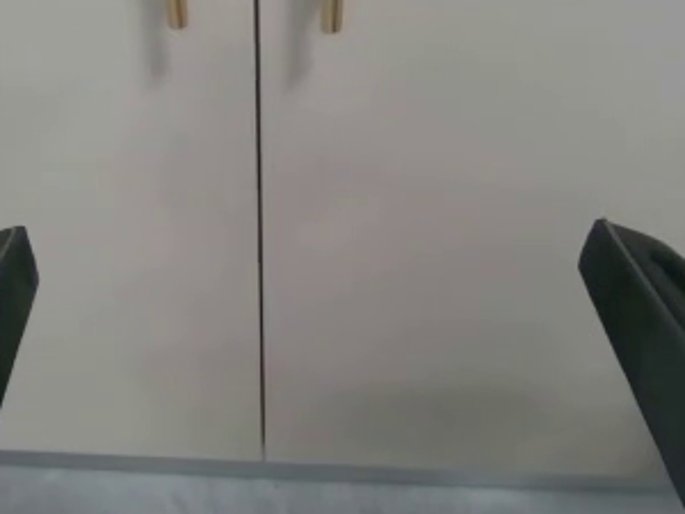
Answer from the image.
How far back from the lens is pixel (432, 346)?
From where the picture was taken, pixel (432, 346) is about 22.1 in away.
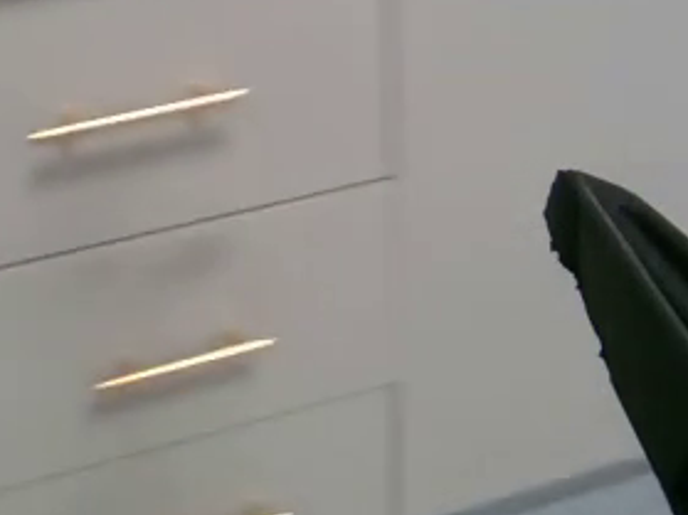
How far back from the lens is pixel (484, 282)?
From where the picture was taken, pixel (484, 282) is about 31.2 in away.
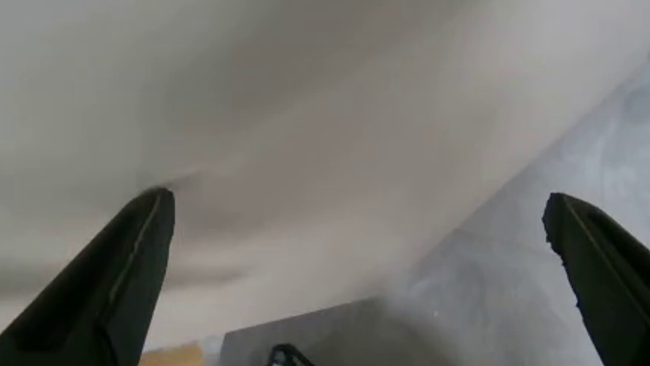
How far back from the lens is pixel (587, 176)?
From where the picture was taken, pixel (587, 176) is about 24.1 in away.
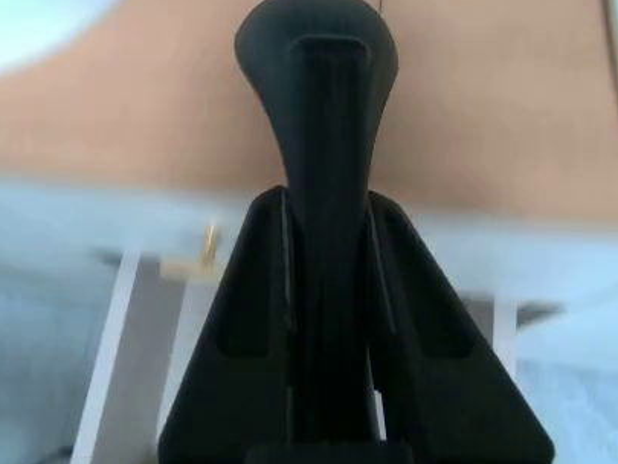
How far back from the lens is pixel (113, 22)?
From where the picture was taken, pixel (113, 22) is about 7.4 in away.
